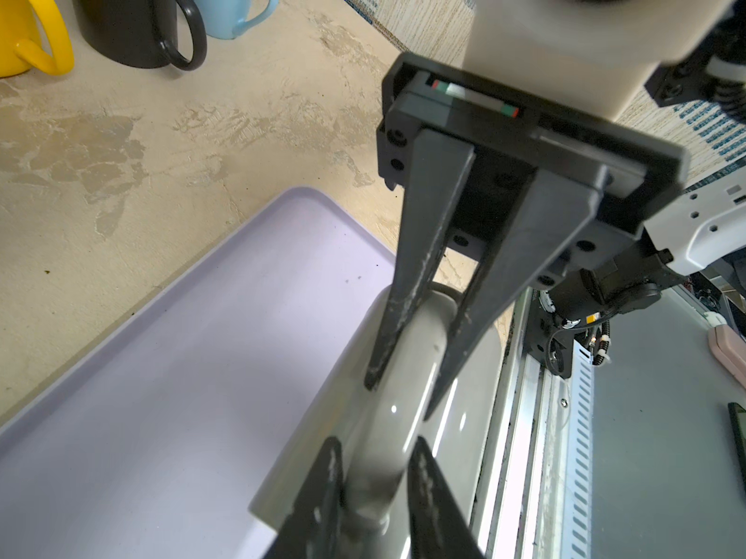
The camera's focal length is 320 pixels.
[request] What's the left-right and up-down distance between where the gripper is pointing and the handle seen at <55, 63>?
(1) 25 cm to the left / 11 cm down
(2) 25 cm to the left / 11 cm up
(3) 25 cm to the right / 11 cm down
(4) 25 cm to the right / 11 cm up
[reply] 2
[request] What's the remaining forward stroke to the handle seen at <55, 63>?
(1) 13 cm
(2) 66 cm
(3) 23 cm
(4) 39 cm
[reply] 3
[request] Where is the lilac tray seen at <121, 474> relative to my fingertips, in my own frame?
(1) 15 cm to the right / 9 cm up / 5 cm forward
(2) 15 cm to the right / 9 cm down / 5 cm forward
(3) 15 cm to the left / 9 cm up / 5 cm forward
(4) 15 cm to the left / 9 cm down / 5 cm forward
[reply] 4
